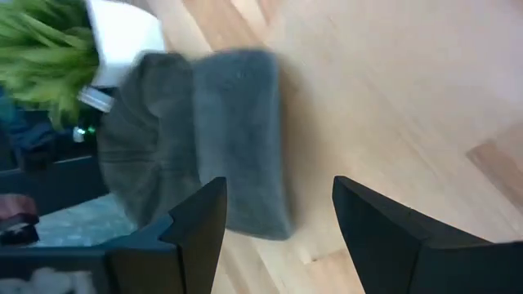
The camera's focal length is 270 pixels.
In this image, would the plant near (x=41, y=49) be right or left of the grey hat near (x=207, y=155)?
left
Compared with the grey hat near (x=207, y=155), is the plant near (x=41, y=49) down or up in the picture?
up
